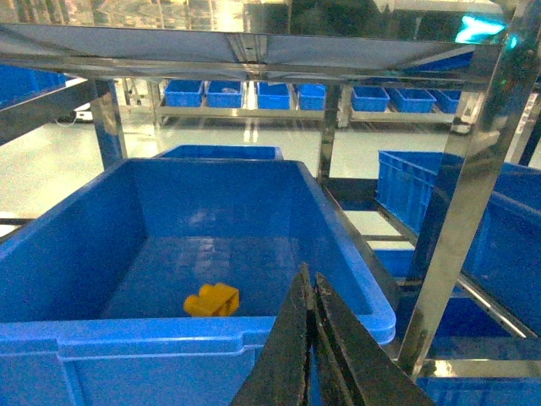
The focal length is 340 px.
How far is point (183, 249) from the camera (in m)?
0.682
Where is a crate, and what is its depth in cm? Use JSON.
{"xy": [107, 304], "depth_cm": 52.6}
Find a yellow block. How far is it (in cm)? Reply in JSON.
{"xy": [218, 299], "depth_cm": 48.8}
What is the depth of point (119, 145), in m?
1.039
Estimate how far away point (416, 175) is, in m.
0.861
